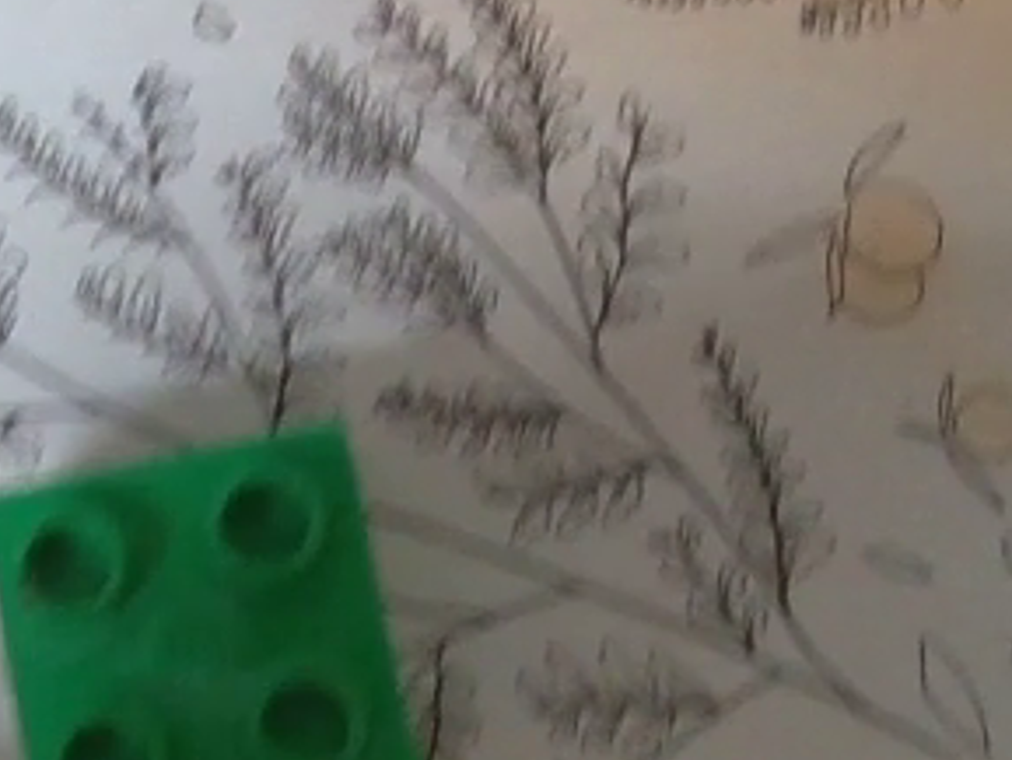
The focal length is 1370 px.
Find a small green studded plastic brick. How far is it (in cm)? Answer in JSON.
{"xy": [190, 600], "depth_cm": 11.1}
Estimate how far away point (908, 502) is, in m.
0.128
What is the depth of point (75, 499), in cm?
11.1
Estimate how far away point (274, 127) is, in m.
0.134
